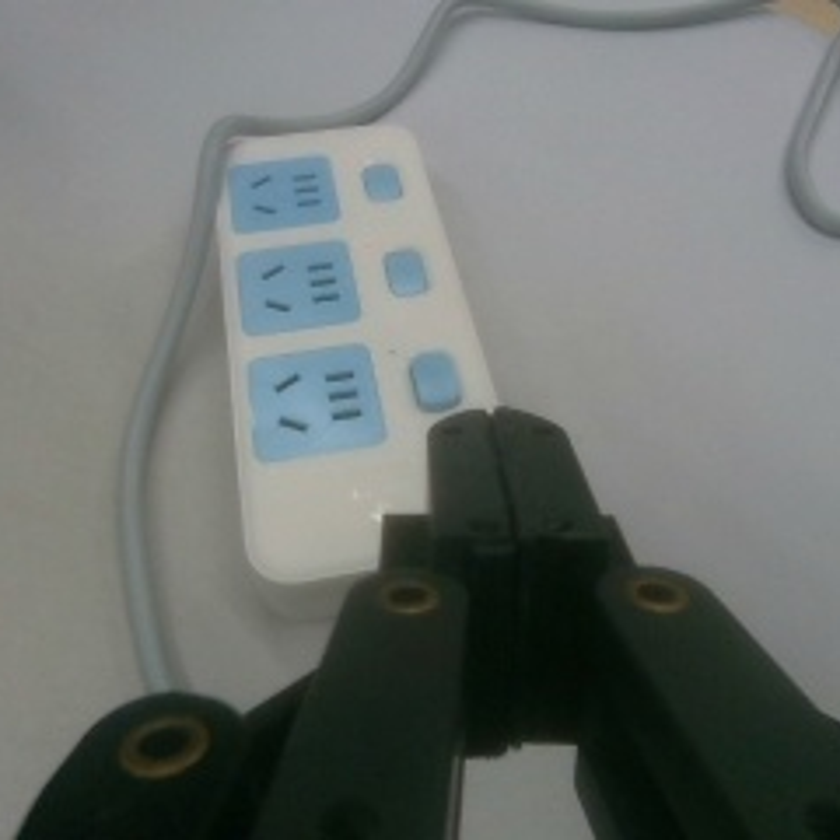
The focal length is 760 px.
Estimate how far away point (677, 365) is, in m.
0.247
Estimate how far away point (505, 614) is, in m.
0.082
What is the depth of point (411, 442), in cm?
19.5
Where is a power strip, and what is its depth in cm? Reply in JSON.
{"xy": [355, 341], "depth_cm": 21.3}
